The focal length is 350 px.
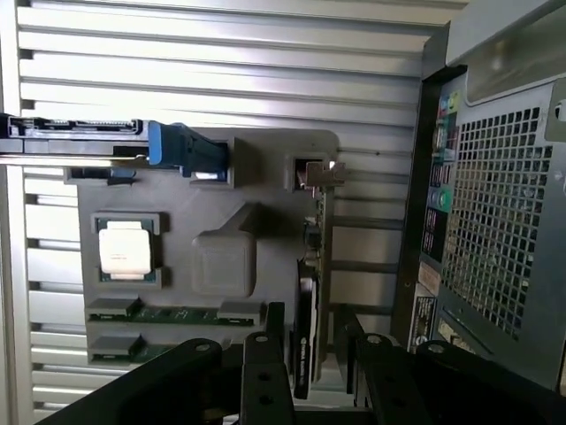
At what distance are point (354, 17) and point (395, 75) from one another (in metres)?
0.057

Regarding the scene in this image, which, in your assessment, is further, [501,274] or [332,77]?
[332,77]

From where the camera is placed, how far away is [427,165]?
276 millimetres

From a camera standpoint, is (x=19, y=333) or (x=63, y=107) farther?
(x=19, y=333)

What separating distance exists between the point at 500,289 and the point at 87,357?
309 millimetres

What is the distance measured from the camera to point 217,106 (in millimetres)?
290

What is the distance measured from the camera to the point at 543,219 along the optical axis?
0.152m

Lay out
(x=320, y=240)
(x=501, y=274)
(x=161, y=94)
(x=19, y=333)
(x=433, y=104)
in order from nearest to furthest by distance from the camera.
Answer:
(x=501, y=274) → (x=320, y=240) → (x=433, y=104) → (x=161, y=94) → (x=19, y=333)

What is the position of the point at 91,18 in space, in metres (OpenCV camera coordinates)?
(-0.157, -0.162, 0.282)

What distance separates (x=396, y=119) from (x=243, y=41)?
141 mm

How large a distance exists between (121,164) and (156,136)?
2.8cm

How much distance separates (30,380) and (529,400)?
0.403 meters

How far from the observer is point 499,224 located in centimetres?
18.5

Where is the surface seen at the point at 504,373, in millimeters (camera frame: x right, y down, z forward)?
(58, 41, 89)

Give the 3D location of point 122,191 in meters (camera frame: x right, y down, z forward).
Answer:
(-0.136, -0.021, 0.295)

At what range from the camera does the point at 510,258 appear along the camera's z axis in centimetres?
17.3

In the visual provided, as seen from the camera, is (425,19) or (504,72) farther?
(425,19)

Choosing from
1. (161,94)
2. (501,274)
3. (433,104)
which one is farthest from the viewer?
(161,94)

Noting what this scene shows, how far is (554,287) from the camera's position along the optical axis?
0.143 meters

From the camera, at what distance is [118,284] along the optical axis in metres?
0.293

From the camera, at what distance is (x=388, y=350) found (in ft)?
0.332

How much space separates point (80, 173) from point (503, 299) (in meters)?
0.290

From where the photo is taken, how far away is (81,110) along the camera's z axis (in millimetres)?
293
